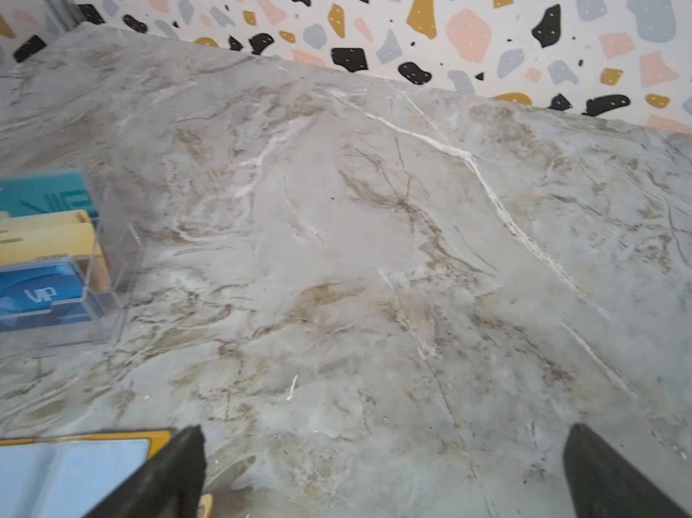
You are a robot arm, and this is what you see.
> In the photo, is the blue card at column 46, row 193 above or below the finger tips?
The blue card at column 46, row 193 appears above the finger tips in the photo.
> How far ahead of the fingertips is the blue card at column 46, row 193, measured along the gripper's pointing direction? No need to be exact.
23 cm more.
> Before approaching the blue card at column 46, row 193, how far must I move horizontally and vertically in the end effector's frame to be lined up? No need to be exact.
It's 28 cm left and 2 cm down in the gripper's frame.
